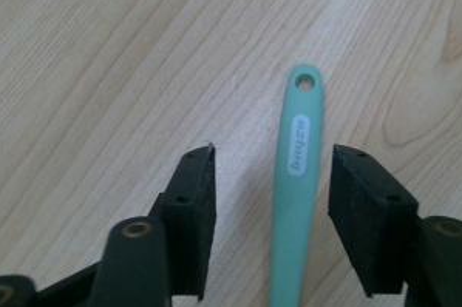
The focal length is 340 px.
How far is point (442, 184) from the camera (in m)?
0.133
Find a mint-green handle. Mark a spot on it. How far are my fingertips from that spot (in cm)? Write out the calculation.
Where the fingertips would meet: pixel (268, 176), depth ≈ 11.4 cm
Mint-green handle: pixel (302, 118), depth ≈ 13.6 cm
Forward = object depth - fingertip depth = 13.6 - 11.4 = 2.2 cm
Right of the fingertips ≈ 1.6 cm
Down from the fingertips ≈ -2.2 cm
Total distance = sqrt(forward^2 + right^2 + down^2) = sqrt(2.2^2 + 1.6^2 + (-2.2)^2) = 3.5 cm
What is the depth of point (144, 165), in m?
0.151
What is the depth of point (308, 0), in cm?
14.9
